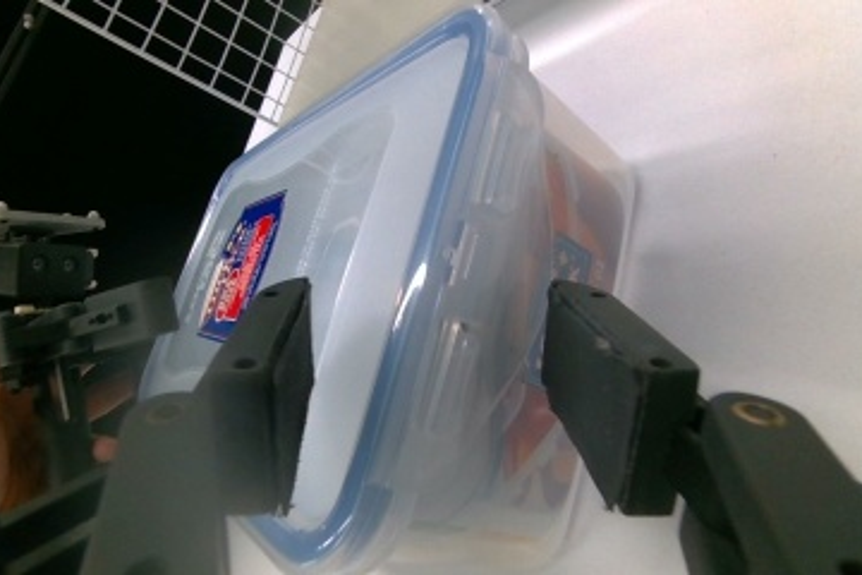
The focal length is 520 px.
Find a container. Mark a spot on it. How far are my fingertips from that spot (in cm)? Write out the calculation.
Where the fingertips would meet: at (426, 317), depth ≈ 11.2 cm
Container: at (436, 195), depth ≈ 10.1 cm
Forward = object depth - fingertip depth = 10.1 - 11.2 = -1.1 cm
Right of the fingertips ≈ 0.1 cm
Down from the fingertips ≈ -2.4 cm
Distance = sqrt(forward^2 + right^2 + down^2) = sqrt((-1.1)^2 + 0.1^2 + (-2.4)^2) = 2.6 cm
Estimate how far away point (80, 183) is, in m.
1.18
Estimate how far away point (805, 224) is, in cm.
10.6
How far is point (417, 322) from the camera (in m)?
0.09
